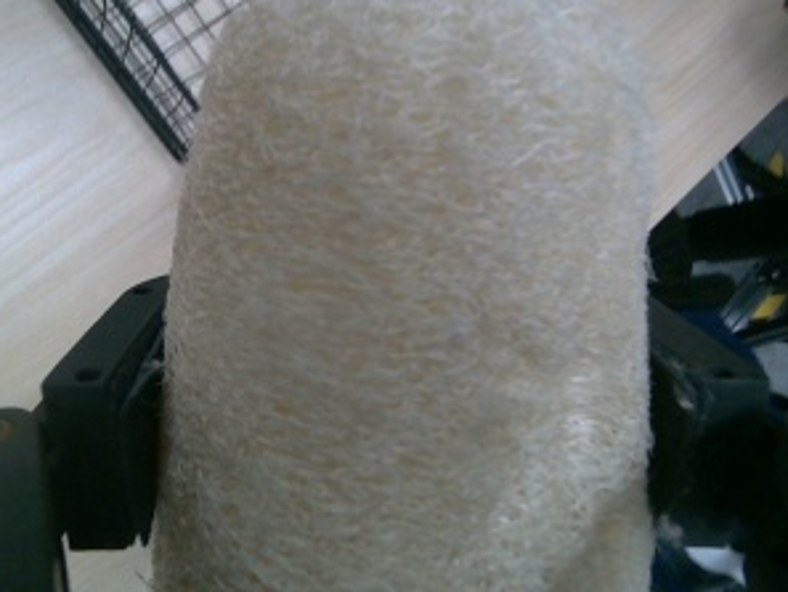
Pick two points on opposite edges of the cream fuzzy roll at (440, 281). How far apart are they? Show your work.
Actual size ≈ 5.7 cm
Opposite edges: (175, 278), (644, 285)
Apparent size = √((644 - 175)² + (285 - 278)²) = 469 px
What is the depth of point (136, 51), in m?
0.25
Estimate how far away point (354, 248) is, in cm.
6.1
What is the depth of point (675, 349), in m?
0.07
